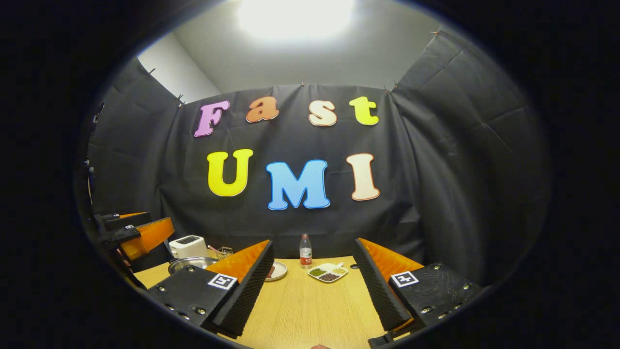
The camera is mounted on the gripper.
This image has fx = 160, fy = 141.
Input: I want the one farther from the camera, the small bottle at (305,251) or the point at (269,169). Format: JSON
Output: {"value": "point at (269,169)"}
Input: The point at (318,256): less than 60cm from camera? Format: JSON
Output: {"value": false}
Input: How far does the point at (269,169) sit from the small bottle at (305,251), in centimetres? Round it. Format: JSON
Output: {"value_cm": 55}
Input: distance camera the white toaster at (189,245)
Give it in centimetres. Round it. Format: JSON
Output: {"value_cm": 51}
